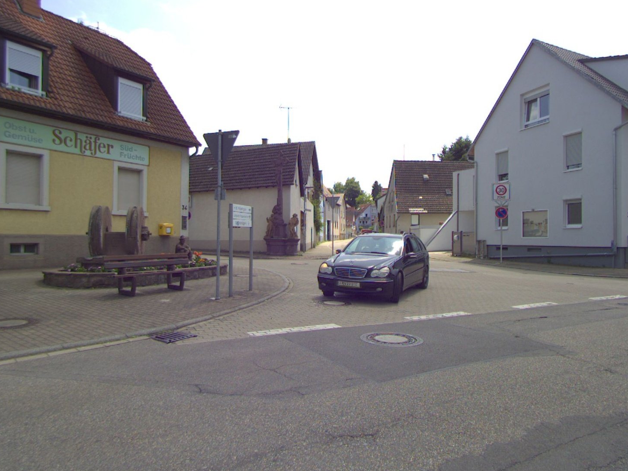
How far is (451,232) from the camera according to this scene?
29644mm

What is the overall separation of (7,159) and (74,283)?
18.8 ft

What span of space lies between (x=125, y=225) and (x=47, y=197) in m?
4.45

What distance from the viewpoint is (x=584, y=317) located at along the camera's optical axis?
7.58 metres

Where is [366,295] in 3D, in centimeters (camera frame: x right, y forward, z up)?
(112, 913, -123)

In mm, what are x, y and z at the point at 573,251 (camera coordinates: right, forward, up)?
(12306, 20775, -745)

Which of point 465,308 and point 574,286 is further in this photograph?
point 574,286

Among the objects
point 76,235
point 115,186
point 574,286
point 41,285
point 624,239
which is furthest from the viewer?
point 624,239

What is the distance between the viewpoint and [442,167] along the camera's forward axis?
159ft

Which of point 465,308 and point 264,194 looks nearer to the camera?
point 465,308

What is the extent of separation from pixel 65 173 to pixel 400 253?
10.9 metres

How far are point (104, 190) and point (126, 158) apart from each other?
145 cm

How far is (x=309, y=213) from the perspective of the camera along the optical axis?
39.9 meters

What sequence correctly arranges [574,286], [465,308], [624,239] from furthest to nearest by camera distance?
[624,239]
[574,286]
[465,308]

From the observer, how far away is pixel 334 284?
8750 millimetres

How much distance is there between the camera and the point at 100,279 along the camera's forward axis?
30.7 feet

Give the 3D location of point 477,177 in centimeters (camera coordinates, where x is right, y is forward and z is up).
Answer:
(1006, 2660, 341)

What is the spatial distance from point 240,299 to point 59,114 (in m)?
9.61

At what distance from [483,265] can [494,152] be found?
374 inches

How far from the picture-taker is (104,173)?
14.5 meters

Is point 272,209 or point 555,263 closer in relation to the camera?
point 555,263

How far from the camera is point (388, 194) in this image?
4995cm

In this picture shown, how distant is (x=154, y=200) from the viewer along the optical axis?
16121mm
